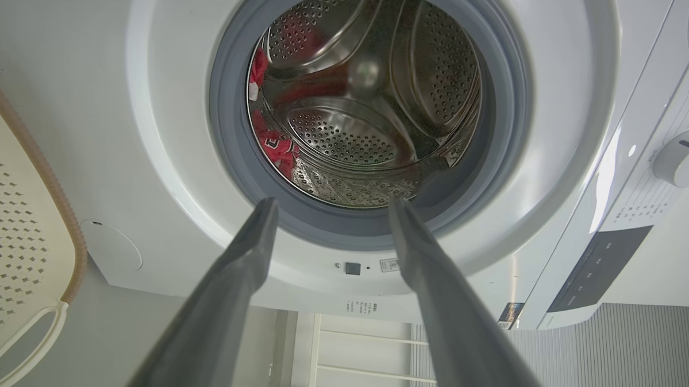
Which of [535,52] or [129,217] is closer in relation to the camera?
[535,52]

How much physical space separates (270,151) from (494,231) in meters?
0.348

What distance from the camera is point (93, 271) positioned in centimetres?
50.1

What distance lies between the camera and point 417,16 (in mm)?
561

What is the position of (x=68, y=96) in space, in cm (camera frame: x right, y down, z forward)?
(-32.0, -11.2, 30.9)

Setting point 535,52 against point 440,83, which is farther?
point 440,83

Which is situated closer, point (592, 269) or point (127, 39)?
point (127, 39)

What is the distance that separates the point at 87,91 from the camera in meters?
0.301

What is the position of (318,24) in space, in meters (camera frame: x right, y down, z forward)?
(-0.057, -0.366, 0.603)

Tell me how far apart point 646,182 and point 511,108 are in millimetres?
179

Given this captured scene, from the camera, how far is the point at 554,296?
40.2 cm

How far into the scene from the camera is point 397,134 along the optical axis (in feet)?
2.344

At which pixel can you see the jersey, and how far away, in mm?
(276, 148), 472 mm

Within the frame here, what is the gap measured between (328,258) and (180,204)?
8.57 inches

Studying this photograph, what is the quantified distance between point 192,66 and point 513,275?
468mm

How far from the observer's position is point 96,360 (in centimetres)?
51.3

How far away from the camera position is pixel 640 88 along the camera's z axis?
0.815 ft

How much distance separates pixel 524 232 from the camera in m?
0.349
